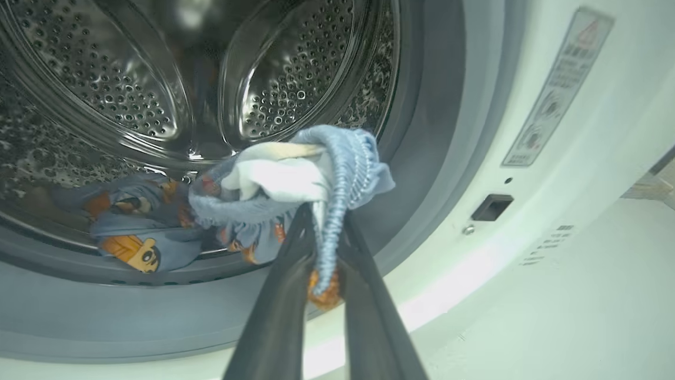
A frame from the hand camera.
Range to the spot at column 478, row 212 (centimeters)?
16.7 cm
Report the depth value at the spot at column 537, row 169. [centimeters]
15.3 cm
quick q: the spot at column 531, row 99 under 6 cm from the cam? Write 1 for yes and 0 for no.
0
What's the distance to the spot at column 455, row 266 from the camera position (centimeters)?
20.5 cm
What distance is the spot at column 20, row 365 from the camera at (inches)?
7.0 in
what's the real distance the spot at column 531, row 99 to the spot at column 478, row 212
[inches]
2.8 in
